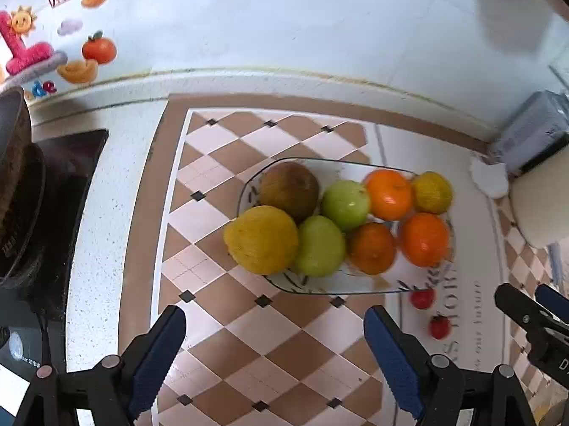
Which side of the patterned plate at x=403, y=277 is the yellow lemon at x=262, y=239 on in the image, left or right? Left.
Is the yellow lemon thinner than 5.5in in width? Yes.
